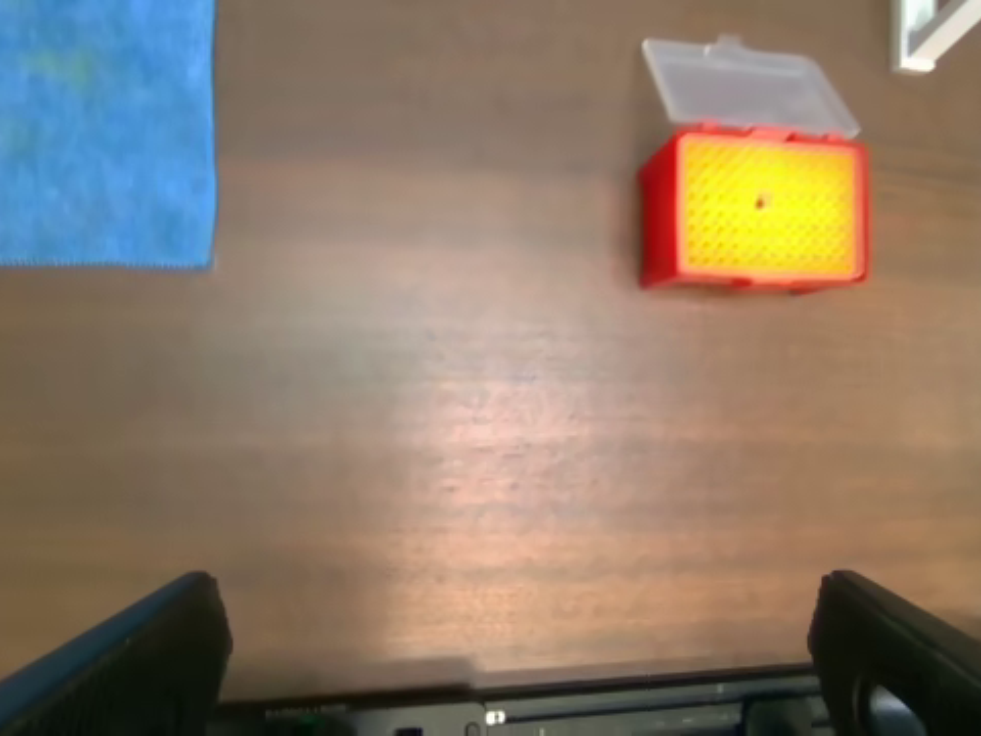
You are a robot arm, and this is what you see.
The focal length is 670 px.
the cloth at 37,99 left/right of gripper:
Left
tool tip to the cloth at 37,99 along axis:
296 mm
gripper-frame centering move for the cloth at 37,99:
Left: 271 mm, up: 47 mm
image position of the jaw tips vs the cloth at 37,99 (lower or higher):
Lower
